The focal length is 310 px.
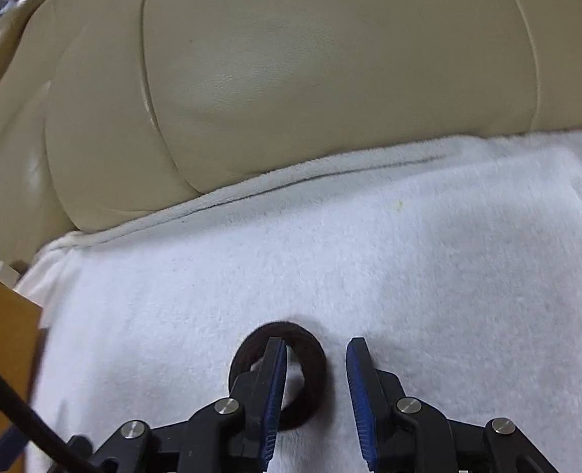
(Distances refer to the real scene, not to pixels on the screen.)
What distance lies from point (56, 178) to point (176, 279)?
0.909 feet

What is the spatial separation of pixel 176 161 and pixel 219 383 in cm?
16.4

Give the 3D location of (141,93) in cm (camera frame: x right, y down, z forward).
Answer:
(-11.9, -11.5, 20.9)

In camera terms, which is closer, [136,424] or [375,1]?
[136,424]

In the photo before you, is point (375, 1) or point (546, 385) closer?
point (546, 385)

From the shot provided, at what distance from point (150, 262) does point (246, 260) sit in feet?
0.290

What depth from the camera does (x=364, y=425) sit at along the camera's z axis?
7.3cm

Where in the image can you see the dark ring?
(308, 367)

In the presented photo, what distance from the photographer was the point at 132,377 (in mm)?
155

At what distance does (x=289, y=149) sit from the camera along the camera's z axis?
208 mm

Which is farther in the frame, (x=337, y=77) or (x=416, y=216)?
(x=337, y=77)

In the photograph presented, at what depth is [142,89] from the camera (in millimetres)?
208

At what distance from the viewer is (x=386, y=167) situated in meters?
0.192

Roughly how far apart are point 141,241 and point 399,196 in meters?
0.206

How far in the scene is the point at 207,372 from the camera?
0.461 feet

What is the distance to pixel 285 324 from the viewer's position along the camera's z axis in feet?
0.425

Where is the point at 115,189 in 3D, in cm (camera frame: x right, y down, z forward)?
(-16.4, -4.6, 25.7)

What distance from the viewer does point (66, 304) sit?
24.0 centimetres
